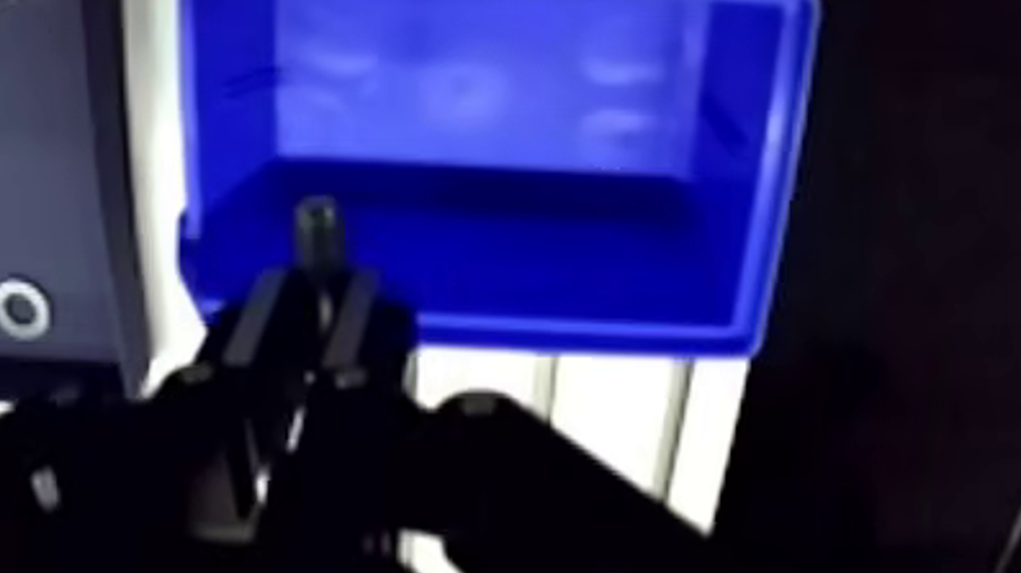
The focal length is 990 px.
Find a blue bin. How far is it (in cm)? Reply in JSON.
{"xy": [531, 93], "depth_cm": 31.1}
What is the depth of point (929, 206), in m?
1.371
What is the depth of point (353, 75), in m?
0.306
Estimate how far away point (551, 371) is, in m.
0.355
